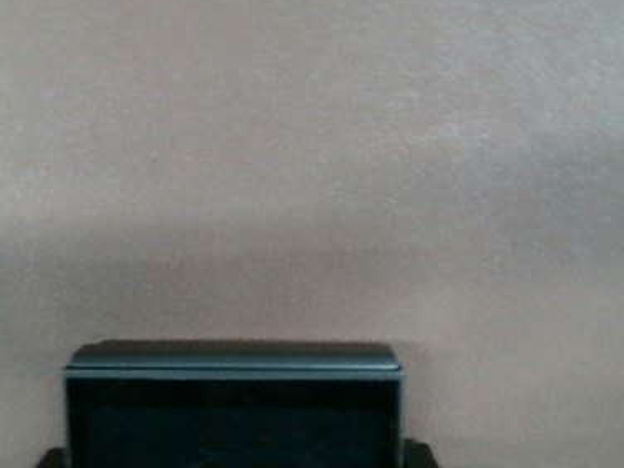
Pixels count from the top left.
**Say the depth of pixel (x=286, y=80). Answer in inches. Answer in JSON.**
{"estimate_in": 5.7}

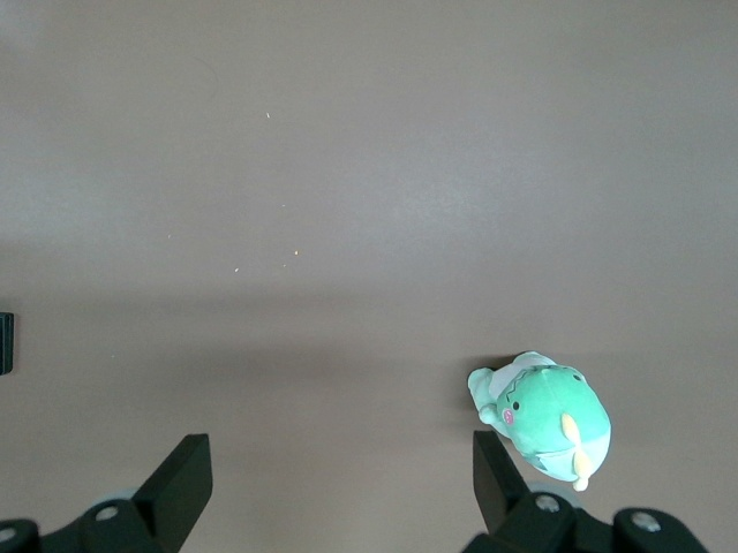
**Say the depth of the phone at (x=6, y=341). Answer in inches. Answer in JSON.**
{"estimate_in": 23.0}

